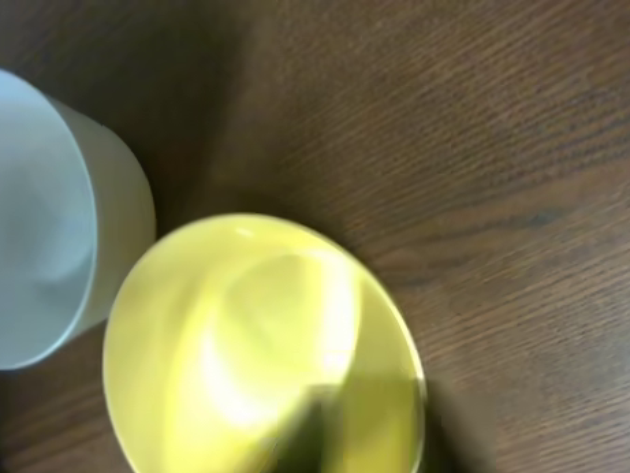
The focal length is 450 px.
What is the depth gap between the gripper fingertips and the yellow bowl located at <243, 357>, along the approach direction only in cm?
Roughly 7.7 centimetres.
Left/right offset of the white bowl located at <10, 220> with respect to the end effector in cm?
Left: 17.9 centimetres.
Is the target, the yellow bowl located at <243, 357>, left or right of where the fingers are?
Left.
How far ahead, along the approach direction, is the white bowl located at <10, 220> from the gripper fingers in cm?
Roughly 13.4 centimetres.
